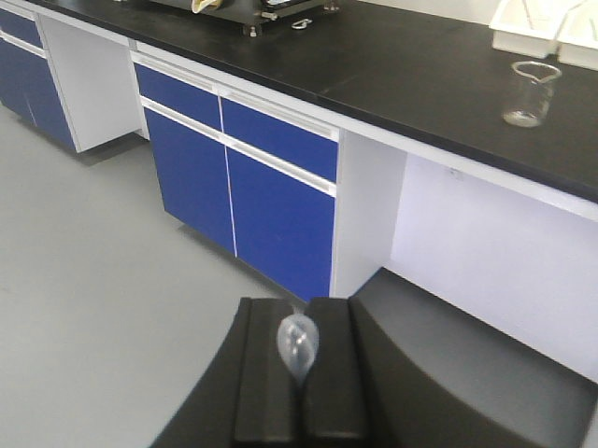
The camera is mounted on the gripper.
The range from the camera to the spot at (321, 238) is 1.18 m.
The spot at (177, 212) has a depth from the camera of 1.64 m.
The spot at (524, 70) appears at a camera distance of 0.82 m.
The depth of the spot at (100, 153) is 2.23 m.
